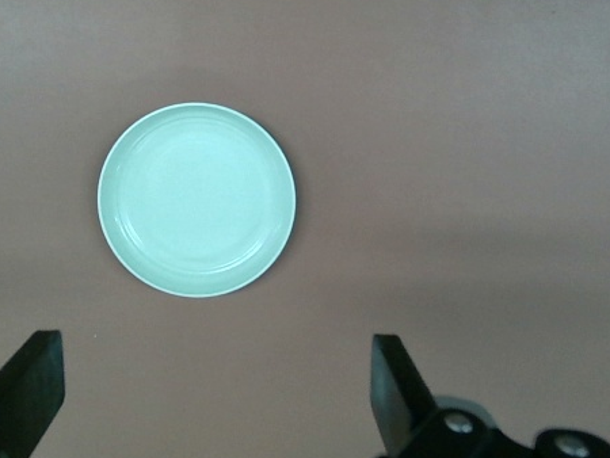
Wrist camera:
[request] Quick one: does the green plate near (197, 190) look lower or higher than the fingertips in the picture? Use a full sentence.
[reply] The green plate near (197, 190) is higher in the picture.
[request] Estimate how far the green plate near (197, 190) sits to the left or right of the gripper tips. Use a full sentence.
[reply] Lining my fingers up with the green plate takes a sideways move of 1.9 inches left.
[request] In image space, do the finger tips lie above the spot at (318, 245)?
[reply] No.
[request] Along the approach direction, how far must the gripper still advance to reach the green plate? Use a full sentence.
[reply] The along-axis distance from the fingertips to the green plate works out to 15.1 inches.
